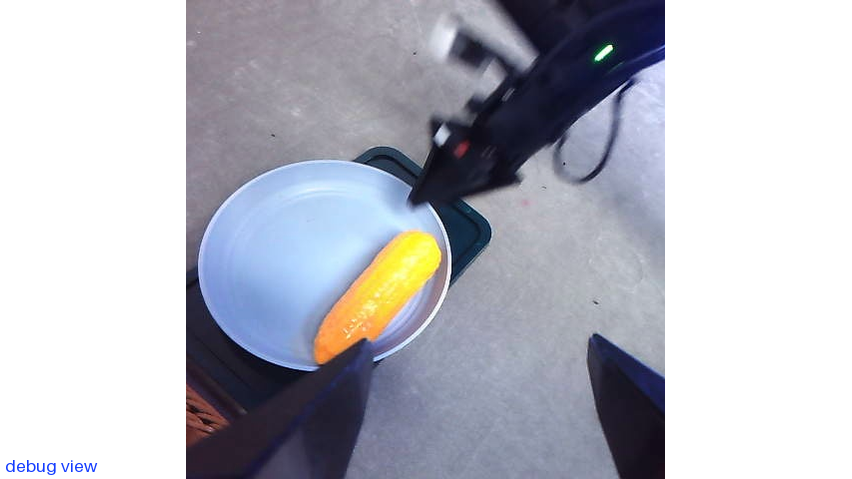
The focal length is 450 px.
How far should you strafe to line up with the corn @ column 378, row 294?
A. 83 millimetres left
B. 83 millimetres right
A
